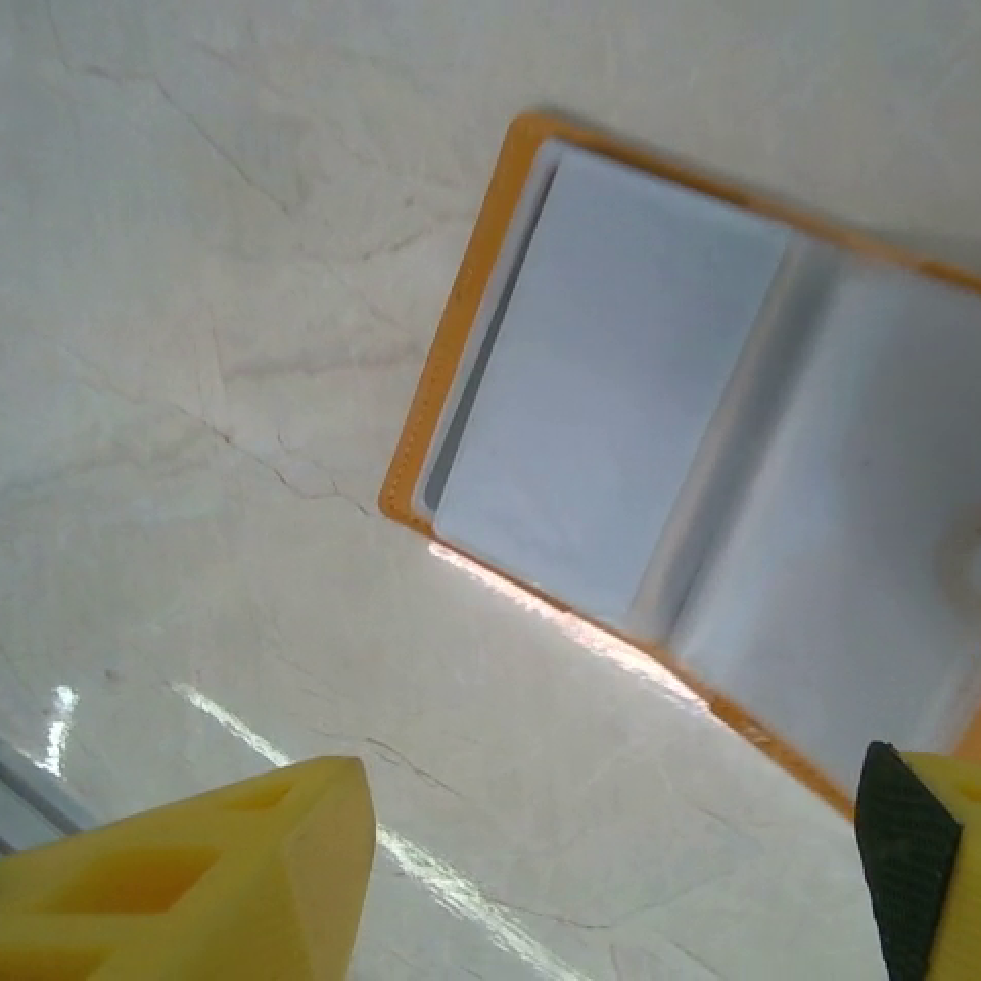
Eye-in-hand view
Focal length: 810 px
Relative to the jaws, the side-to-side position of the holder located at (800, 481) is 38mm right.
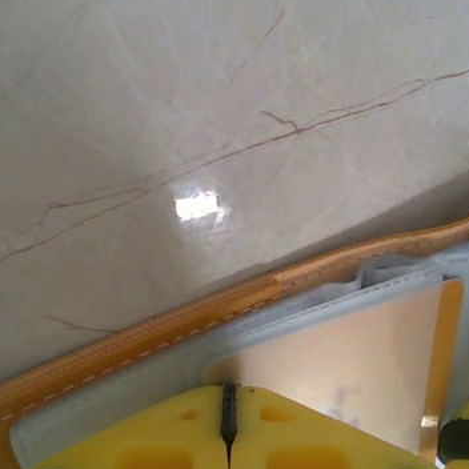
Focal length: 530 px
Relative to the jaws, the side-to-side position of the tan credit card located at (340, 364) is 21mm right.
